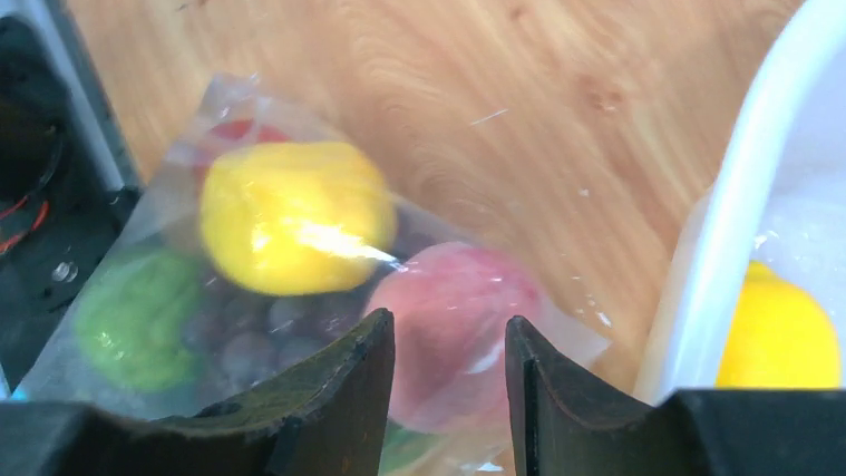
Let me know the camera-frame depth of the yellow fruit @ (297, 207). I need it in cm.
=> 16.6cm
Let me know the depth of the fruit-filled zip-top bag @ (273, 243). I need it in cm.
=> 16.7cm
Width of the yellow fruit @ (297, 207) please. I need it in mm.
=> 76mm
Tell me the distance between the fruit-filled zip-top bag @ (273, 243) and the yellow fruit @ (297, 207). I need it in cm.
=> 1.5cm
